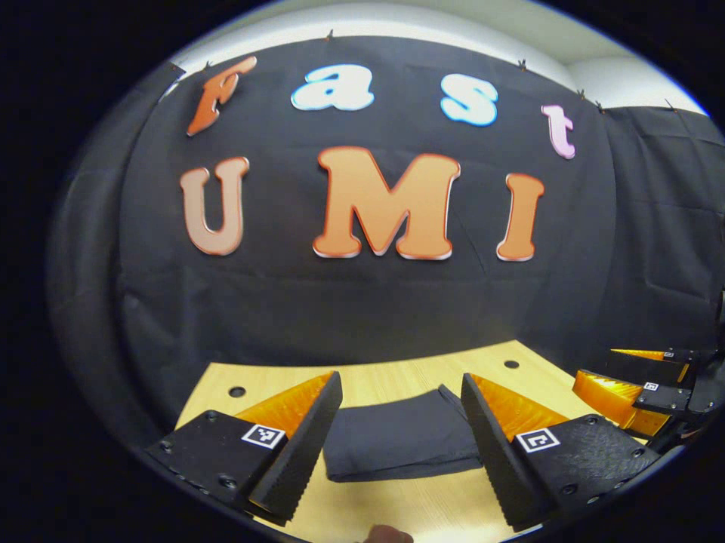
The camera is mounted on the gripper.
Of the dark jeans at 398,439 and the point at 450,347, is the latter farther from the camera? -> yes
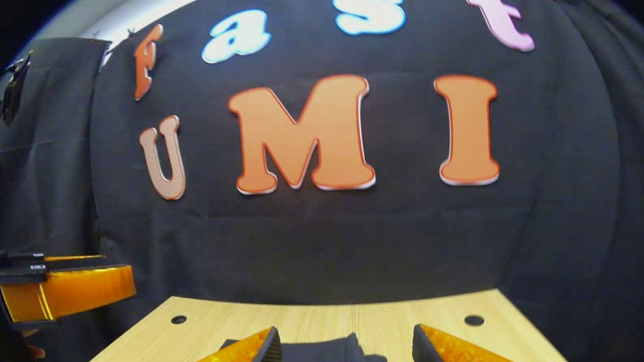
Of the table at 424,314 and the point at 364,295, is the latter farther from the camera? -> yes
